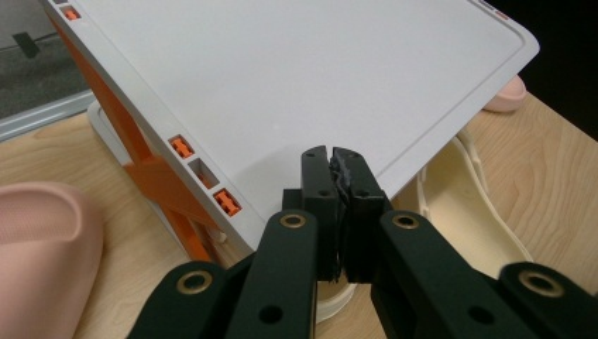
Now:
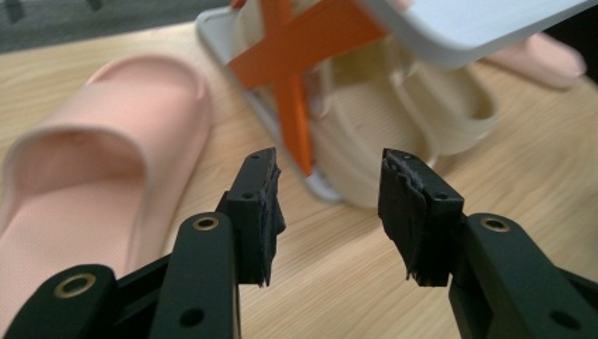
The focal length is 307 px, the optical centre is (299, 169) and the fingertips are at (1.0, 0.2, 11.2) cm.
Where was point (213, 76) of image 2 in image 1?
[111, 181]
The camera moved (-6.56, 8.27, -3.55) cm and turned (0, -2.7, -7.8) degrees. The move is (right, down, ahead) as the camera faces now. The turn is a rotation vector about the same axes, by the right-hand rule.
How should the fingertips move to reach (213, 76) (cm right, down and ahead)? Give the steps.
Same point in image 1: (111, 181)
Lens distortion: small
Without the rotation = (111, 181) rotated by (0, 2.7, 7.8) degrees = (130, 157)
Parallax in x = 130 - 213 = -83 px
Pixels from centre = 130 - 299 = -169 px
Depth = (focal length * move right - pixels from centre * move ahead) / parallax = (307 * (-6.56) - (-169) * (-3.55)) / (-83) = (-2013.92 - 599.95) / (-83) = -2613.87 / (-83) = 31.5 cm
Right of the camera = (x - centre x) * depth / focal length = (213 - 299) * 31.5 / 307 = -8.8 cm
Down from the camera = (y - centre y) * depth / focal length = (76 - 169) * 31.5 / 307 = -9.5 cm
From the fingertips = (right, down, depth) - fingertips = (-8.8, -9.5, 31.5) - (1.0, 0.2, 11.2) = (-9.8, -9.7, 20.3) cm
If I closed now, would that point be between the fingertips? no
